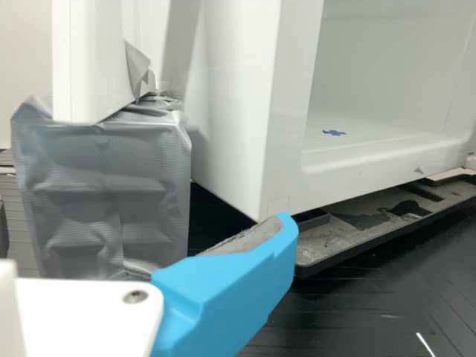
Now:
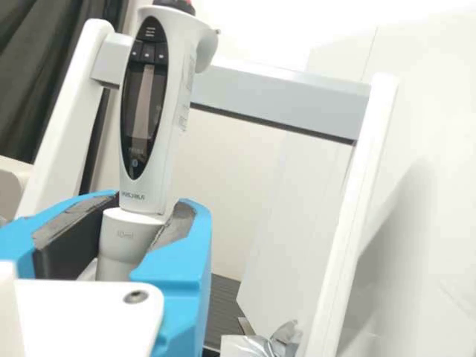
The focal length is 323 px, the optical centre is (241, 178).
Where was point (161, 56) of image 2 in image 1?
out of view
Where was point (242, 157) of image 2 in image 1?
out of view
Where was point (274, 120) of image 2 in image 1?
out of view
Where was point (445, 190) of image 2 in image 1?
out of view
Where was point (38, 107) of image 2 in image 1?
out of view
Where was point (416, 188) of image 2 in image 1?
out of view
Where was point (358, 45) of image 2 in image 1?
out of view
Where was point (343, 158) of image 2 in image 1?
out of view
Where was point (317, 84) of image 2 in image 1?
out of view
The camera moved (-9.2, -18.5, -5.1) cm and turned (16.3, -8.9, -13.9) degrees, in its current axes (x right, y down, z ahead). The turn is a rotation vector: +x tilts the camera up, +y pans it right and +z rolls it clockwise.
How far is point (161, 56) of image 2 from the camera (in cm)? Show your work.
In image 1: out of view, so can't triangulate
Depth by eye ≈ 11.2 cm
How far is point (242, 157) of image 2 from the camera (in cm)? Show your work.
In image 1: out of view, so can't triangulate
Depth by eye ≈ 93.5 cm
